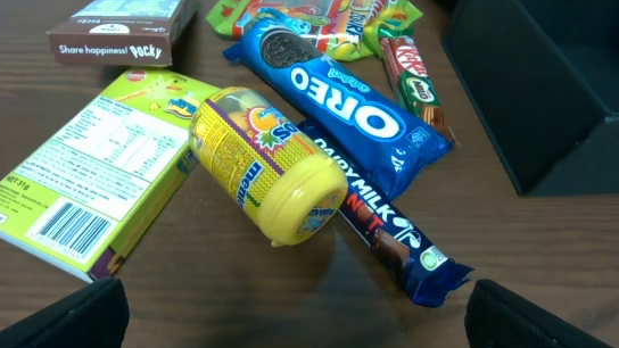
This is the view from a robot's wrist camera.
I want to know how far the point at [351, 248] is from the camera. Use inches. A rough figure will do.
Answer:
9 inches
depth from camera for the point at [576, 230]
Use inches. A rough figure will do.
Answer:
10 inches
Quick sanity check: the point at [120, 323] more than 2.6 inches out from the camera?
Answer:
yes
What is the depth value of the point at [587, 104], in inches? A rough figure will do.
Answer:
8 inches
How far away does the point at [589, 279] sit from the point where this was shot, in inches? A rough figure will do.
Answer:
9 inches
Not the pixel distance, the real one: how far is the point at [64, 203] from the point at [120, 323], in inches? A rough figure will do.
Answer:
5 inches
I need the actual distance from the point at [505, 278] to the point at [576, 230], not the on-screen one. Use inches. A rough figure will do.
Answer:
3 inches
